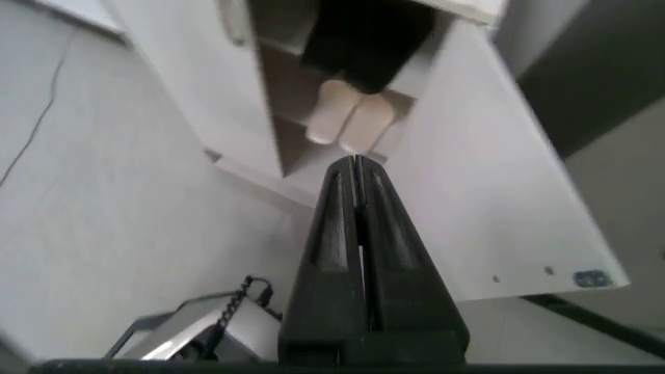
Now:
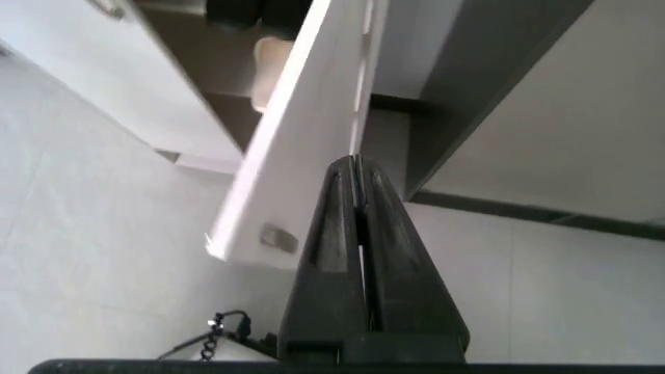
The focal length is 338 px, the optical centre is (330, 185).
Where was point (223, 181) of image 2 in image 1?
[250, 189]
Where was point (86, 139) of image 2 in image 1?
[141, 125]
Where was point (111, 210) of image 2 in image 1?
[147, 192]
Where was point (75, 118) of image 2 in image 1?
[137, 105]
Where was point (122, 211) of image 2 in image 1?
[156, 195]
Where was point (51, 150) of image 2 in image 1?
[108, 127]
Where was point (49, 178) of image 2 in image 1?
[100, 151]
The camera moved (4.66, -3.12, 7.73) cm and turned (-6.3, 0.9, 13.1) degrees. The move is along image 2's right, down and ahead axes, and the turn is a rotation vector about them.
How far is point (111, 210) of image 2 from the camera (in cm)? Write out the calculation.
Match in image 1: (147, 192)
Lens distortion: small
Corrected for the turn = (147, 192) rotated by (6.3, -0.9, -13.1) degrees = (143, 197)
Parallax in x = 143 - 111 = 32 px
Pixels from centre = 143 - 330 = -187 px
Depth = (focal length * move right - pixels from centre * move ahead) / parallax = (338 * 4.66 - (-187) * 7.73) / 32 = (1575.08 - (-1445.51)) / 32 = 3020.59 / 32 = 94.4 cm
